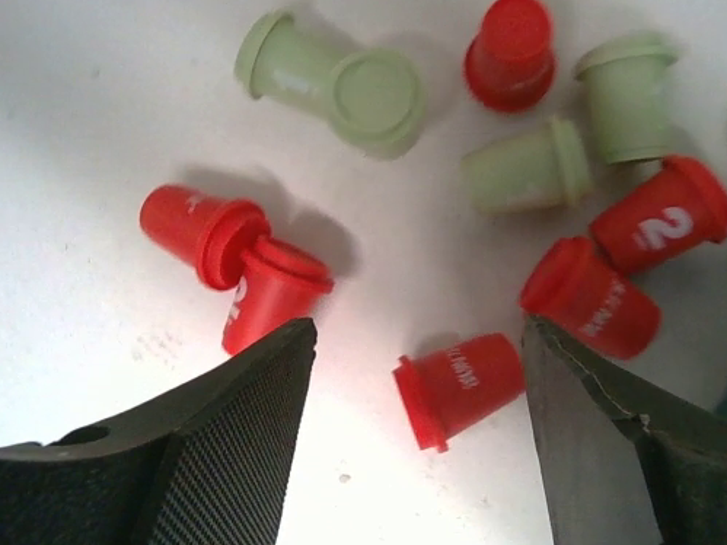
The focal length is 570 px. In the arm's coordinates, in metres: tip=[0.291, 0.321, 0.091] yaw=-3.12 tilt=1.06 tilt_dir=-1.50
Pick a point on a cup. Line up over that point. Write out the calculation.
Cup: at (678, 210)
Going straight down, the gripper lands at: (423, 345)
Gap right in the image ≈ 0.091 m
Gap up in the image ≈ 0.044 m
Image right, in the arm's axes = (cos(yaw), sin(yaw)) = (cos(-3.12), sin(-3.12)) = (-1.000, -0.022)
Image up, in the arm's axes = (-sin(yaw), cos(yaw)) = (0.022, -1.000)
Move = gap right × image right + gap up × image up = 0.091 × (-1.000, -0.022) + 0.044 × (0.022, -1.000) = (-0.090, -0.046) m
Goal = tip + move = (0.291, 0.321) + (-0.090, -0.046) = (0.201, 0.275) m
Distance to move = √((-0.090)² + (-0.046)²) = 0.101 m
Lined up already (within 0.02 m)? 0.101 ≥ 0.02, so no
